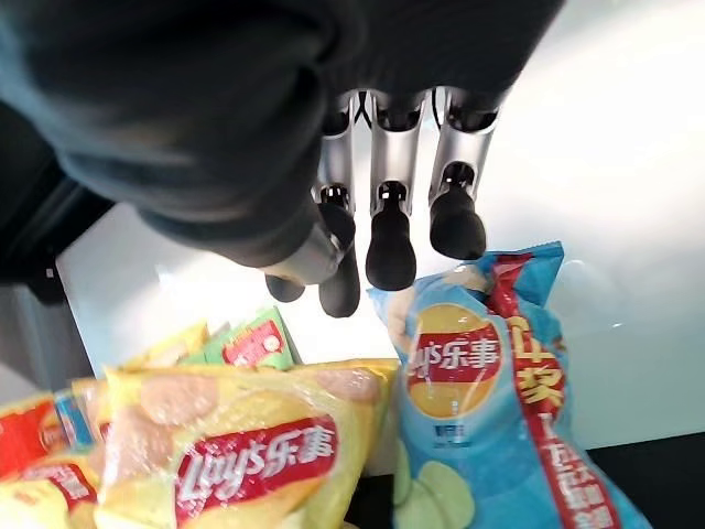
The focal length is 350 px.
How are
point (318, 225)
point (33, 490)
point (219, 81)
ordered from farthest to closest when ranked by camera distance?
point (33, 490) → point (318, 225) → point (219, 81)

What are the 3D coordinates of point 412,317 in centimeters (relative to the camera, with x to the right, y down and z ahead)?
(5.0, 2.4, 22.9)

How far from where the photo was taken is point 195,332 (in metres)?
0.383

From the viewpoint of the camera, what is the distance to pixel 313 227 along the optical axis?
89mm

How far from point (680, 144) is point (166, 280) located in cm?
48.0

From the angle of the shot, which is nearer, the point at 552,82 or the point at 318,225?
the point at 318,225

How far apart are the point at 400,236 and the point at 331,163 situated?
0.126 feet

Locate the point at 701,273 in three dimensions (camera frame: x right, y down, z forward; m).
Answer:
(0.221, -0.005, 0.208)

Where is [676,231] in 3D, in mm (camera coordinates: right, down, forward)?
(210, -30, 213)

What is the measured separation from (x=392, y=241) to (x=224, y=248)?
0.076 meters

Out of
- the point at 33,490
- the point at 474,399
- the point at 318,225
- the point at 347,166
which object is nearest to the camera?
the point at 318,225

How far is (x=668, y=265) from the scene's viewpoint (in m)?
0.215

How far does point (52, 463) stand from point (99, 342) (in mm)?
210

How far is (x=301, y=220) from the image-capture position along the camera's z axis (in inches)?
3.13

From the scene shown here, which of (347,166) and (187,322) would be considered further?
(187,322)

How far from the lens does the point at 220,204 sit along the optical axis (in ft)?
0.200

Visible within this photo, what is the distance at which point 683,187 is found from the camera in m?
0.211

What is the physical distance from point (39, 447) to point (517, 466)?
0.410 m

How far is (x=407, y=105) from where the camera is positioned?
0.111 metres

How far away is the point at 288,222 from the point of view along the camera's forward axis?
0.075 m

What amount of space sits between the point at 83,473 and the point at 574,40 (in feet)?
1.606

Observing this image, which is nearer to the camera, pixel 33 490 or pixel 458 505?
pixel 458 505

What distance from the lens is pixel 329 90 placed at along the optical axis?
6.9cm
